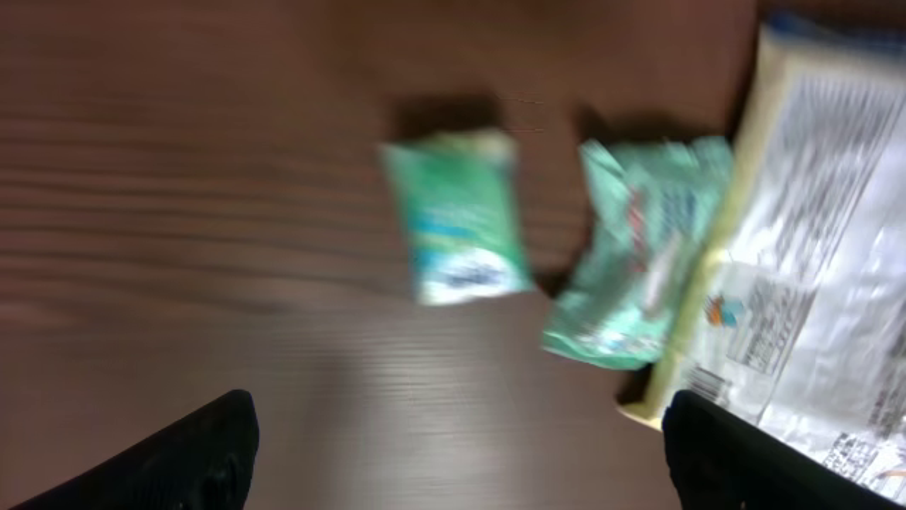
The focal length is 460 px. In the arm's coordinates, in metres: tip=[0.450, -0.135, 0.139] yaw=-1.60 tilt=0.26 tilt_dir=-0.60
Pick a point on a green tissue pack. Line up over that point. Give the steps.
Green tissue pack: at (658, 183)
Where the gripper would land: (418, 272)
Offset right in the image ≈ 0.109 m
Offset up in the image ≈ 0.039 m
Image right, in the arm's axes = (cos(yaw), sin(yaw)) = (cos(-1.60), sin(-1.60)) = (-0.029, -1.000)
Image up, in the arm's axes = (-sin(yaw), cos(yaw)) = (1.000, -0.029)
Move = offset right × image right + offset up × image up = 0.109 × (-0.029, -1.000) + 0.039 × (1.000, -0.029) = (0.036, -0.110) m
New position = tip + move = (0.450, -0.135) + (0.036, -0.110) = (0.486, -0.245) m
Distance to move = √(0.036² + (-0.110)²) = 0.116 m
Already lined up (within 0.02 m)? 0.116 ≥ 0.02, so no
